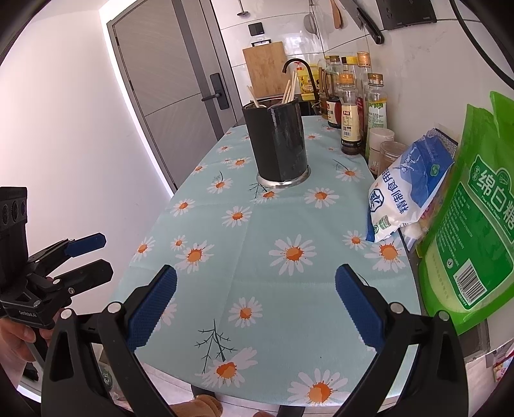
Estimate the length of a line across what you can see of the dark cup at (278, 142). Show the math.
Actual span ≈ 10.3 cm
Edges: (252, 148), (304, 137)
Apparent span = sqrt((304 - 252)^2 + (148 - 137)^2) = 53 px
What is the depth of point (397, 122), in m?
0.294
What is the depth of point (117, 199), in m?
1.288
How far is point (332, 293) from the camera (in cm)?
20.8
